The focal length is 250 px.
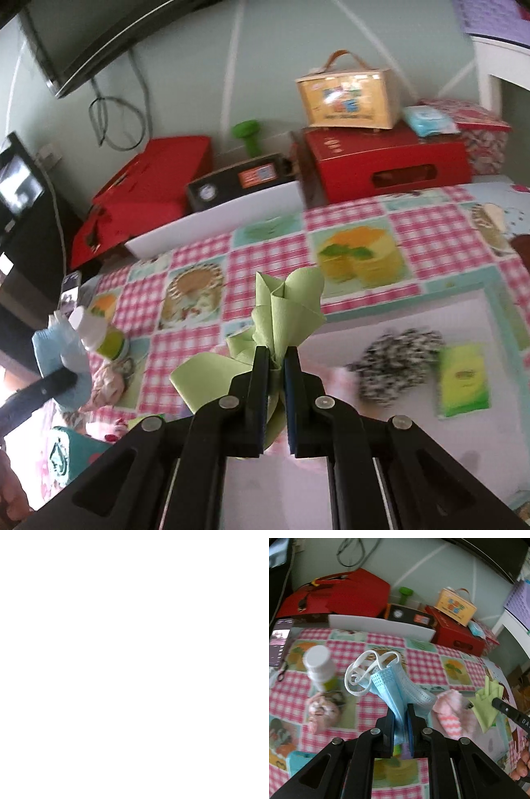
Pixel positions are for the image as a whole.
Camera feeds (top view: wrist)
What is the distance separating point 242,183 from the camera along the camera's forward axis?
0.43m

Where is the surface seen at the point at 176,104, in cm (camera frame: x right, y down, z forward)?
(-24.4, -45.1, 56.3)

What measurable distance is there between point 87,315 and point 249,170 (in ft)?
1.15

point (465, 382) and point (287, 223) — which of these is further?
point (287, 223)

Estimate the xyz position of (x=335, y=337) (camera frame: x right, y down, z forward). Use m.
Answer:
(0.072, 0.074, 0.242)

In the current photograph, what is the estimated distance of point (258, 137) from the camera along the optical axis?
634 mm

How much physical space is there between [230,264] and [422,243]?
0.28 metres

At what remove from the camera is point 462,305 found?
0.20m

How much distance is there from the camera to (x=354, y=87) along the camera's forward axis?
15.44 inches

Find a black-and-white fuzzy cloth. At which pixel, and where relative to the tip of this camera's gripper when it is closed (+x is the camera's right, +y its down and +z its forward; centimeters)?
(395, 362), offset (10.6, 3.3, 5.5)

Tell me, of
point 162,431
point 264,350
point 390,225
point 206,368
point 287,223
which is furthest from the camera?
point 287,223

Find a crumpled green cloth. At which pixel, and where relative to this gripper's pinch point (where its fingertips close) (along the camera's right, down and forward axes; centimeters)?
[284, 309], offset (0.4, -2.7, -1.1)

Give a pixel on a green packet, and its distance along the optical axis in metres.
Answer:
[462, 379], 0.144 metres

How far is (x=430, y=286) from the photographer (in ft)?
0.78

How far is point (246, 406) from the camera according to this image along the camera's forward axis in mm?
74

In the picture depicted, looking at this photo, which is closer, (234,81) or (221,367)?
(221,367)

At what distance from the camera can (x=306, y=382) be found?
88 millimetres

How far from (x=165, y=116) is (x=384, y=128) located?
1.870 ft

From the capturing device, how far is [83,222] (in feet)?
2.42

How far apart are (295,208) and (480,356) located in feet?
1.21
